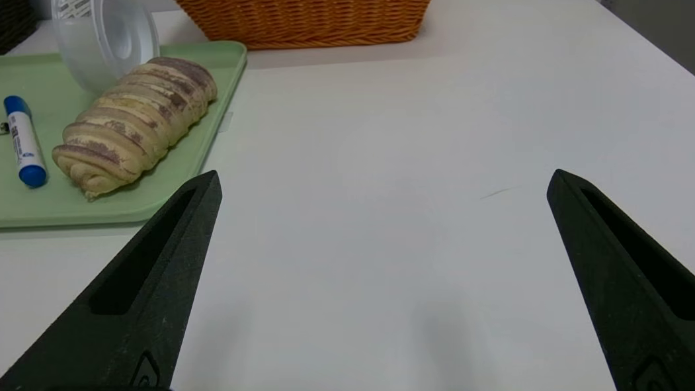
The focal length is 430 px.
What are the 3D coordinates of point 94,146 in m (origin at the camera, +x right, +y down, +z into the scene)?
(-0.162, -0.031, 0.273)

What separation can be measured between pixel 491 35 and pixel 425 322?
361mm

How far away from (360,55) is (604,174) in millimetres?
257

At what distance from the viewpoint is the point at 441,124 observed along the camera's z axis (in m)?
0.334

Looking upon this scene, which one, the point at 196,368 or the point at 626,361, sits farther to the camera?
the point at 196,368

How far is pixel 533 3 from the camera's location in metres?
0.521

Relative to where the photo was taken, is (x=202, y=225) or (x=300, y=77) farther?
(x=300, y=77)

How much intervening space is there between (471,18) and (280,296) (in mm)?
415

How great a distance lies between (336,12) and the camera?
425 millimetres

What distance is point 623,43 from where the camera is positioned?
0.422m

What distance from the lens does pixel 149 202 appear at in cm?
28.4

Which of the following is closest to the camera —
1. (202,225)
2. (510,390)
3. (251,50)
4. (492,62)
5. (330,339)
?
(202,225)

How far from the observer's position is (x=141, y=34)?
0.394 metres

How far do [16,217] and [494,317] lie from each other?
292 mm

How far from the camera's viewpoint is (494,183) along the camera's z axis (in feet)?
0.909

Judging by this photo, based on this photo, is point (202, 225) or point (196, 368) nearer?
point (202, 225)

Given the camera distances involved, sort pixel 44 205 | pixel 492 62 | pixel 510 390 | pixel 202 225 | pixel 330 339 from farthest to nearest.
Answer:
pixel 492 62 → pixel 44 205 → pixel 330 339 → pixel 510 390 → pixel 202 225

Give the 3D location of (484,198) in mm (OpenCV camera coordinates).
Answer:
(85, 2, 267)

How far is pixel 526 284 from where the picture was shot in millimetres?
217

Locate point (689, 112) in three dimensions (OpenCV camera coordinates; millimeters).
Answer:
(260, -63, 325)

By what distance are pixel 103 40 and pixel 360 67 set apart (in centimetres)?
22.0

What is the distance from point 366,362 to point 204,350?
7.7cm

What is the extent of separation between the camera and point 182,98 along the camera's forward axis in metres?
0.327
